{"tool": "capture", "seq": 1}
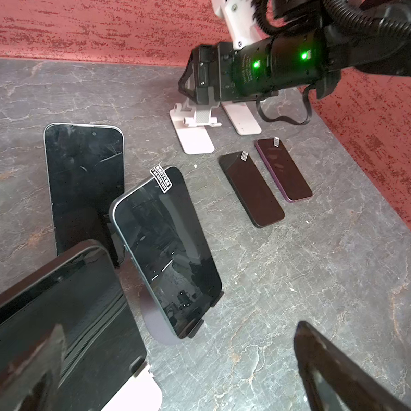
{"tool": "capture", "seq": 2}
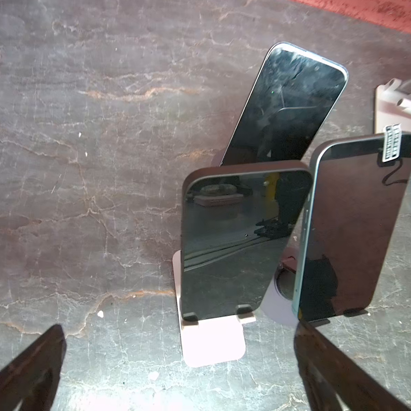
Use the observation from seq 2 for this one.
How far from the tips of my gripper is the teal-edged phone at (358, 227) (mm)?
Around 157 millimetres to the teal-edged phone at (358, 227).
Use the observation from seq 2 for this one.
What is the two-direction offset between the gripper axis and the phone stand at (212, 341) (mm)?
Approximately 36 millimetres right and 143 millimetres down.
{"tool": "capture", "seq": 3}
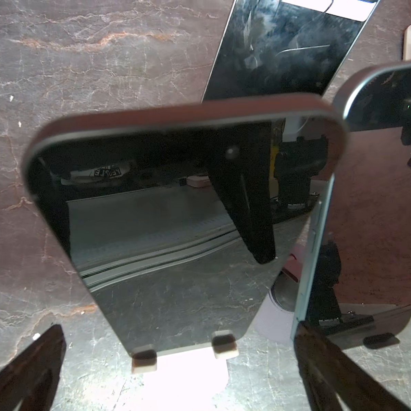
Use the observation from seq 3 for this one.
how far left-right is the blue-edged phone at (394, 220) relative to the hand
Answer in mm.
Looks like 92 millimetres right.
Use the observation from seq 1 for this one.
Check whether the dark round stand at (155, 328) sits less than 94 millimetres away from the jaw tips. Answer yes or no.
No.
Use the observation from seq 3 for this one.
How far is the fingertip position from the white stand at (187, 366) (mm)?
118 millimetres.
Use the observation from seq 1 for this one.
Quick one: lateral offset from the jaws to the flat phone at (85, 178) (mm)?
Approximately 91 millimetres left.
